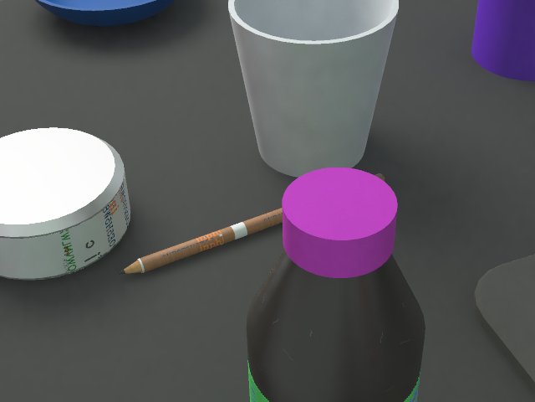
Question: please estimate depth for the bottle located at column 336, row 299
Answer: 23.3 cm.

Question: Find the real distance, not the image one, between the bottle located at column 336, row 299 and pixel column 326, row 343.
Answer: 1.3 cm.

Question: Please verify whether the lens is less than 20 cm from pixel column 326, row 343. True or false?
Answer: False.

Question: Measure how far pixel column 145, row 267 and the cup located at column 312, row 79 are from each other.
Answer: 12.1 cm.

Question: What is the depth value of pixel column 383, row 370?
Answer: 24.2 cm.

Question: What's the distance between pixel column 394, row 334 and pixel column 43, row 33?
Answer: 44.4 cm.

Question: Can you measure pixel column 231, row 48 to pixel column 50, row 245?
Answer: 23.4 cm.

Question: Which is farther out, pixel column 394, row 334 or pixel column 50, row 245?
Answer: Pixel column 50, row 245.

